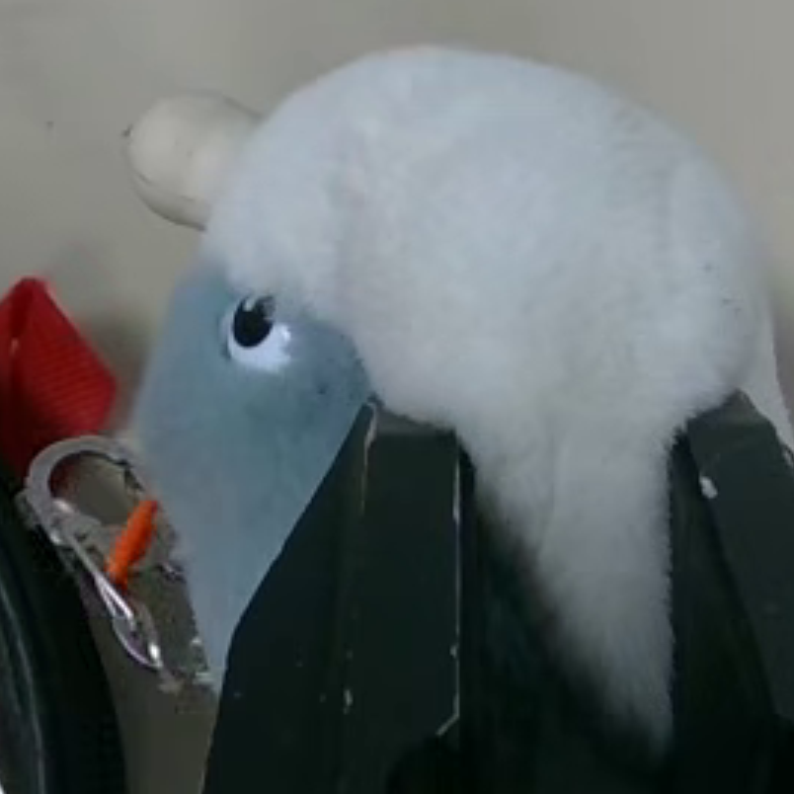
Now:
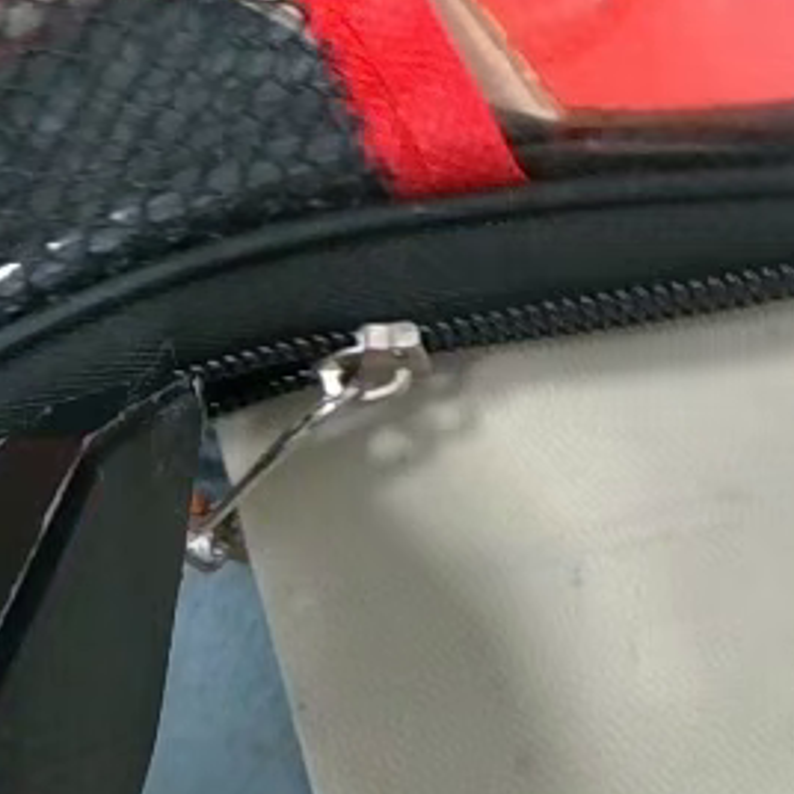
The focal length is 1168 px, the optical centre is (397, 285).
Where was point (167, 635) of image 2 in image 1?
on the gripper
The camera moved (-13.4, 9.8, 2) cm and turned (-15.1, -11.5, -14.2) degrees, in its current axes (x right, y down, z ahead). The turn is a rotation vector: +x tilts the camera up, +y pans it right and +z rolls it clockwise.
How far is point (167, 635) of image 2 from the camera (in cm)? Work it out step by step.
Match in image 1: it moves with the camera, so can't triangulate
Depth ≈ 9.0 cm
